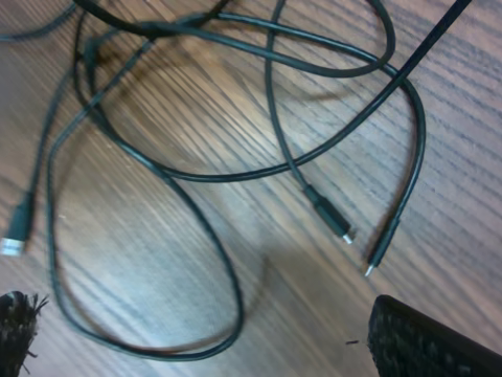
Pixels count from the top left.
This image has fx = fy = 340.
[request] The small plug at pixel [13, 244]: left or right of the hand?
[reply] Left
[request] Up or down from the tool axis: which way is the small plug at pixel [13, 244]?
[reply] Down
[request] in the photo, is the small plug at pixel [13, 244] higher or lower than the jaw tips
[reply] Higher
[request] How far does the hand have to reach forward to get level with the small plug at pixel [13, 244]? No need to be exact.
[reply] About 6 in
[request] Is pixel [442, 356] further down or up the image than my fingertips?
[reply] Down
